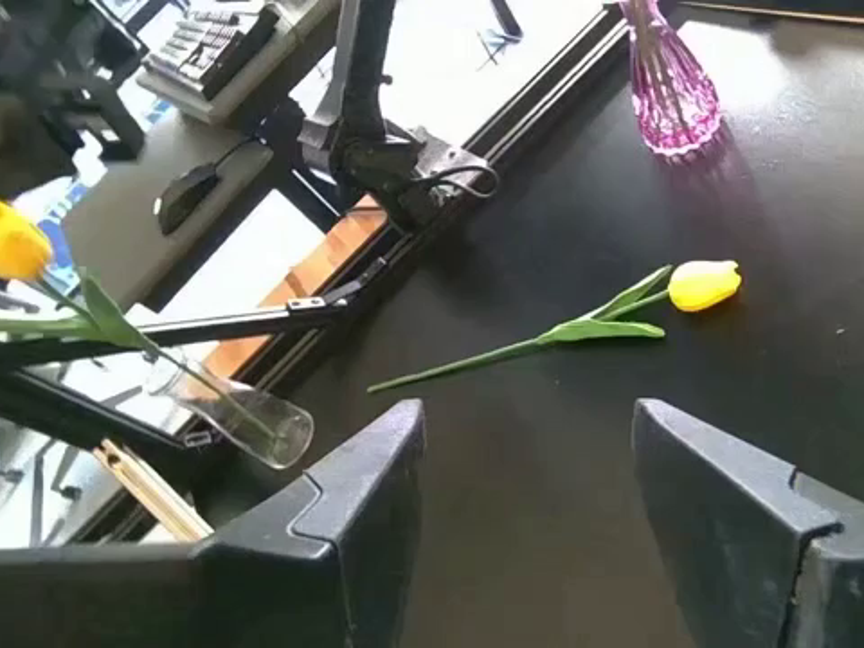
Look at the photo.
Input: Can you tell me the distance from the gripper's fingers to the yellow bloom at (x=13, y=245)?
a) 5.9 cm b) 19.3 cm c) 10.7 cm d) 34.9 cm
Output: d)
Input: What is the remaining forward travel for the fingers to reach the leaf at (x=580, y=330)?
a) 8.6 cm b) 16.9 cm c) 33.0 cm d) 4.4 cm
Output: c)
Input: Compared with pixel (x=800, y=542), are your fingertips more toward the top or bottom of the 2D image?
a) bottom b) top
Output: b)
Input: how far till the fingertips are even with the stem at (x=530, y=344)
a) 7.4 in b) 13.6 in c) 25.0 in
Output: b)
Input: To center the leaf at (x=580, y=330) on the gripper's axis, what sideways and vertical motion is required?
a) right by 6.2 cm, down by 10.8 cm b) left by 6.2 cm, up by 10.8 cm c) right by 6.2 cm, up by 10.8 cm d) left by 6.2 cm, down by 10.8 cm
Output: a)
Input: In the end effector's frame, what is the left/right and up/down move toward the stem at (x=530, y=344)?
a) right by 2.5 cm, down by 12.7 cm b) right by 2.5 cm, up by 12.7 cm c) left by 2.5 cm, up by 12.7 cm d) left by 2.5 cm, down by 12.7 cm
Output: a)
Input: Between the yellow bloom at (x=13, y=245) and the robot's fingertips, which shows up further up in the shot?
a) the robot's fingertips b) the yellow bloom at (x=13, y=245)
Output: b)
